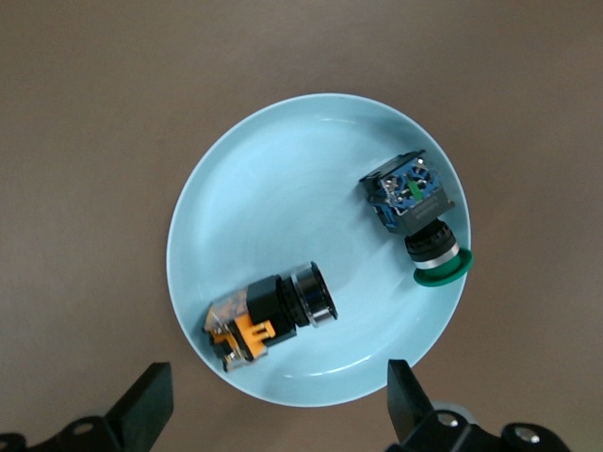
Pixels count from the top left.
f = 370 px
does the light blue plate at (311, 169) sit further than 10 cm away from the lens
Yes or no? yes
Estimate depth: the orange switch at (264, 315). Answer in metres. 0.185 m
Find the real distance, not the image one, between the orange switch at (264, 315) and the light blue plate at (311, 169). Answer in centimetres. 8.9 cm
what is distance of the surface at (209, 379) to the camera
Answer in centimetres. 22.3 cm
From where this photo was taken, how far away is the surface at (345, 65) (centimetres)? 21.6 cm
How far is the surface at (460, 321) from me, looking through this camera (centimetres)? 26.7 cm
